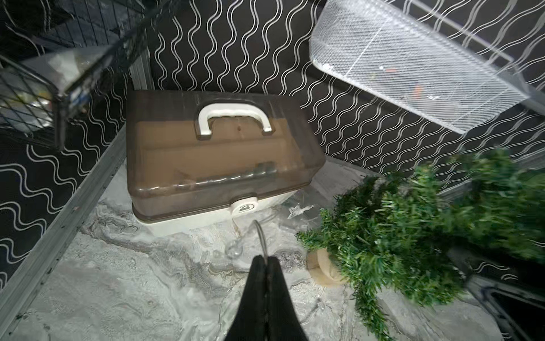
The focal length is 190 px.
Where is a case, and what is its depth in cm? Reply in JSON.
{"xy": [218, 153], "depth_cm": 28.5}
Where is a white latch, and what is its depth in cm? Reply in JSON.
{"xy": [244, 207], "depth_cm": 33.4}
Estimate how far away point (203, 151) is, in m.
0.278
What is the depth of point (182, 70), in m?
0.529
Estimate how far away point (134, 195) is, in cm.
22.9
